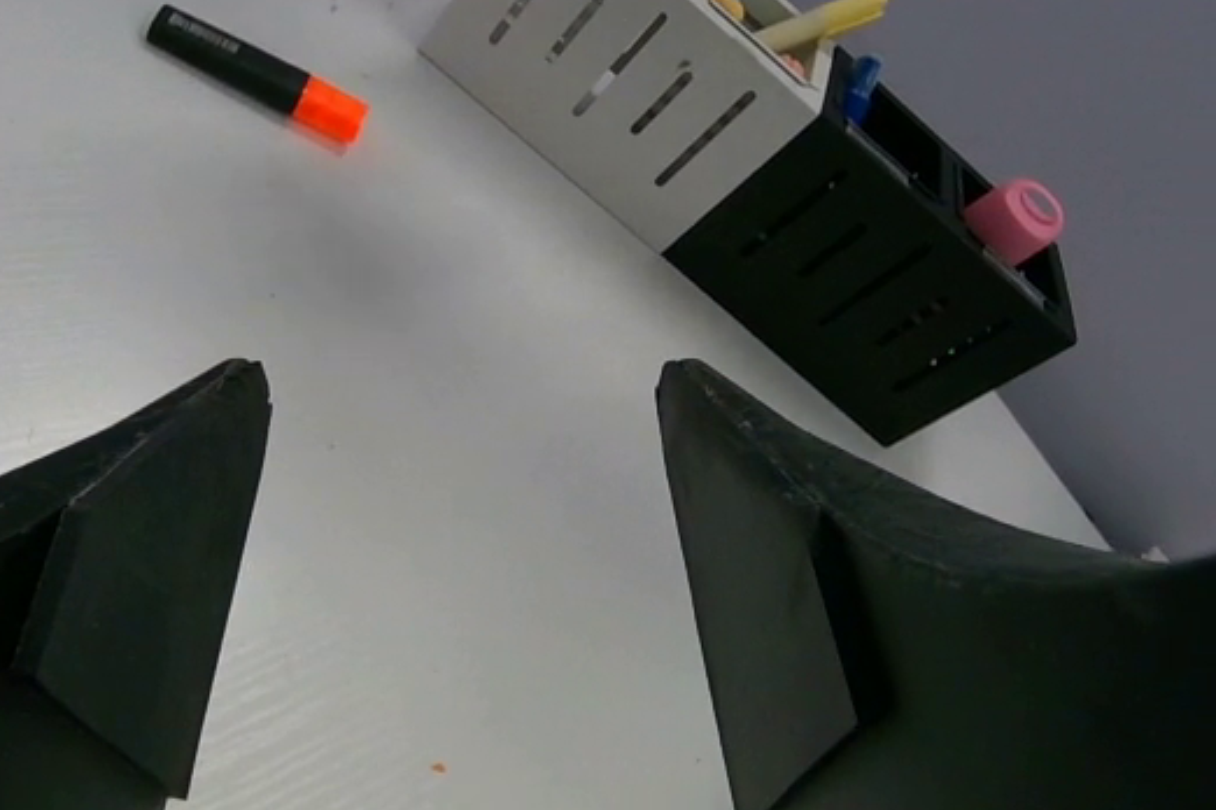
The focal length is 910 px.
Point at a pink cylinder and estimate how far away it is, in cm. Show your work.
Location: (1019, 217)
Opposite edges: (996, 190), (1039, 251)
Span in the image = √((1039 − 996)² + (251 − 190)²) = 75 px
Actual span ≈ 4.0 cm
Depth = focal length × actual span ÷ span in the image = 910 × 4.0 ÷ 75 = 48.5 cm
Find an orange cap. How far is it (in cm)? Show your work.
Location: (327, 110)
Opposite edges: (302, 96), (359, 127)
Span in the image = √((359 − 302)² + (127 − 96)²) = 65 px
Actual span ≈ 3.0 cm
Depth = focal length × actual span ÷ span in the image = 910 × 3.0 ÷ 65 = 42.0 cm
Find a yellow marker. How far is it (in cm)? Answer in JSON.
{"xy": [858, 8], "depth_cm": 50.4}
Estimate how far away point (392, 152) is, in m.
0.46
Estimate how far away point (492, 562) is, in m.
0.35
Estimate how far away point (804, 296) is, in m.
0.53
